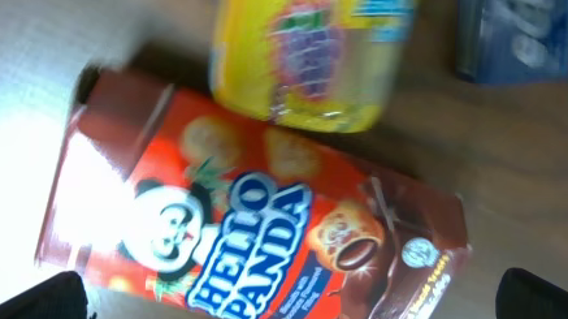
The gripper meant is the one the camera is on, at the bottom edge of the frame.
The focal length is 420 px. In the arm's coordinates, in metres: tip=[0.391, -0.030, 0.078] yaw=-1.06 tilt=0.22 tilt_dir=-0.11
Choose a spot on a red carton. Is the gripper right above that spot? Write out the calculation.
Red carton: at (215, 216)
Where the gripper would land: (267, 222)
Gap right in the picture ≈ -0.017 m
Gap up in the picture ≈ 0.003 m
Picture right, in the arm's axes = (cos(yaw), sin(yaw)) = (cos(-1.06), sin(-1.06)) = (0.489, -0.872)
Picture up, in the arm's axes = (-sin(yaw), cos(yaw)) = (0.872, 0.489)
Move = gap right * picture right + gap up * picture up = -0.017 * (0.489, -0.872) + 0.003 * (0.872, 0.489) = (-0.006, 0.016) m
Target = tip + move = (0.391, -0.030) + (-0.006, 0.016) = (0.385, -0.014) m
Length of the move = sqrt((-0.006)^2 + 0.016^2) = 0.017 m
Lined up (within 0.02 m)? 0.017 < 0.02, so yes
